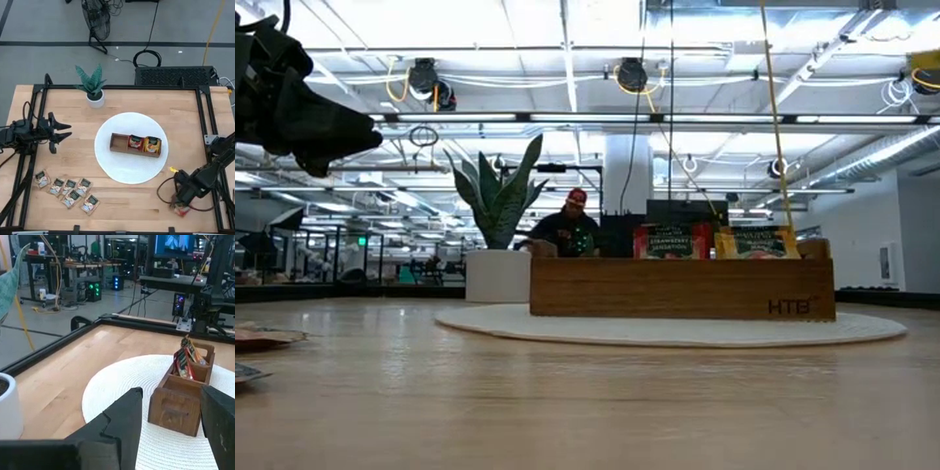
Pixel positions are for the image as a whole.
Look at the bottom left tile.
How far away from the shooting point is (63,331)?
2.833m

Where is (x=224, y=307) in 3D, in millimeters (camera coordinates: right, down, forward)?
(453, -190, 837)

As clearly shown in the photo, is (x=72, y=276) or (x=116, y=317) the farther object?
(x=72, y=276)

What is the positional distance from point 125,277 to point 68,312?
5.507ft

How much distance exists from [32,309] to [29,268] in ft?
2.559

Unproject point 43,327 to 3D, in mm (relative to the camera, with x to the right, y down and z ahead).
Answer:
(-946, -329, 2954)

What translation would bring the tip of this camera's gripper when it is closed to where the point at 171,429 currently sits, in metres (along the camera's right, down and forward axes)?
(0.058, 0.102, 0.217)

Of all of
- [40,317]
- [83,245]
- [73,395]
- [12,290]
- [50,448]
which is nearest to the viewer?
[50,448]

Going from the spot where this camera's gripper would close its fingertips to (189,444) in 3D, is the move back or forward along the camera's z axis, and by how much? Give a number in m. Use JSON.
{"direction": "forward", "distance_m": 0.190}

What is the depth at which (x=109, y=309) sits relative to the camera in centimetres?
383.0

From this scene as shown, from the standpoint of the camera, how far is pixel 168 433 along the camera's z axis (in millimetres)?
317

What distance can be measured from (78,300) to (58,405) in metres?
3.960

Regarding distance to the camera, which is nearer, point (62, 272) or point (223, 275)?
point (223, 275)

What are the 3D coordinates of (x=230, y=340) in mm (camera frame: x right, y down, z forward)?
(383, -41, 666)

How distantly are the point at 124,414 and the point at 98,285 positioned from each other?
14.135ft

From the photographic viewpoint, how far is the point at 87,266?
3857 mm

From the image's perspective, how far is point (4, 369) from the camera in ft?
1.563

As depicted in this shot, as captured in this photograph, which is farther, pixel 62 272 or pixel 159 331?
pixel 62 272

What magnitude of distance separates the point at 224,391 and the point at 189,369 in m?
0.115

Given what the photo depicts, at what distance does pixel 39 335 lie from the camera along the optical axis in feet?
8.866

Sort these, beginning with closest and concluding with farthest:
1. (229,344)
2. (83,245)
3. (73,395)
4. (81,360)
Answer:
1. (73,395)
2. (81,360)
3. (229,344)
4. (83,245)

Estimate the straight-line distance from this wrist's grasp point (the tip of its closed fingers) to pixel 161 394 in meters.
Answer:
0.213

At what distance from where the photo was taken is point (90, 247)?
4.170 meters

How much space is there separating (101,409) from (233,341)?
526 mm

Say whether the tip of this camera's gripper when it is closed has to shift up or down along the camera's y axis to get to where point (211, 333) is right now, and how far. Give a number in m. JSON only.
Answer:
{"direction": "up", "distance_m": 0.085}

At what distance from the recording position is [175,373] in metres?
0.374

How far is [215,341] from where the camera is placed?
685 mm
